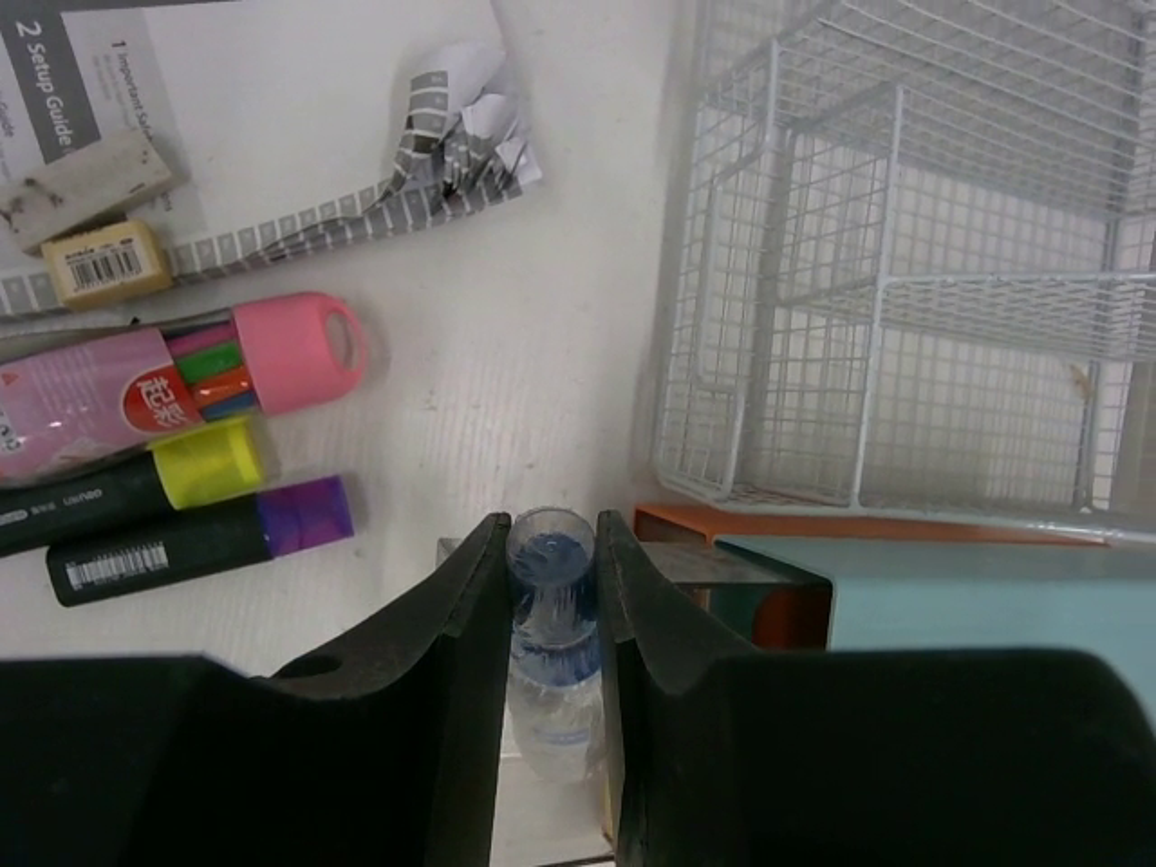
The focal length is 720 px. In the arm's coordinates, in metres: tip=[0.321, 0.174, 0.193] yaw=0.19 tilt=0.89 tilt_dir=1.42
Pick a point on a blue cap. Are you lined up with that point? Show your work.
Blue cap: pixel (551, 551)
Where the gripper would land if lowered vertically: (556, 530)
Offset right in the picture ≈ -0.007 m
Offset up in the picture ≈ -0.001 m
Picture right, in the arm's axes = (cos(yaw), sin(yaw)) = (cos(0.19), sin(0.19)) = (0.982, 0.189)
Picture up, in the arm's axes = (-sin(yaw), cos(yaw)) = (-0.189, 0.982)
Move = offset right · picture right + offset up · picture up = -0.007 · (0.982, 0.189) + (-0.001) · (-0.189, 0.982) = (-0.007, -0.002) m
Target = tip + move = (0.321, 0.174) + (-0.007, -0.002) = (0.314, 0.172) m
Length of the move = √((-0.007)² + (-0.002)²) = 0.007 m
Lined up (within 0.02 m)? 0.007 < 0.02, so yes
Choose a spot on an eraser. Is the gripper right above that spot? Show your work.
Eraser: pixel (107, 264)
Where the gripper would land if lowered vertically: (556, 530)
Offset right in the picture ≈ -0.108 m
Offset up in the picture ≈ 0.076 m
Picture right, in the arm's axes = (cos(yaw), sin(yaw)) = (cos(0.19), sin(0.19)) = (0.982, 0.189)
Picture up, in the arm's axes = (-sin(yaw), cos(yaw)) = (-0.189, 0.982)
Move = offset right · picture right + offset up · picture up = -0.108 · (0.982, 0.189) + 0.076 · (-0.189, 0.982) = (-0.120, 0.054) m
Target = tip + move = (0.321, 0.174) + (-0.120, 0.054) = (0.201, 0.228) m
Length of the move = √((-0.120)² + 0.054²) = 0.132 m
Lined up (within 0.02 m)? 0.132 ≥ 0.02, so no
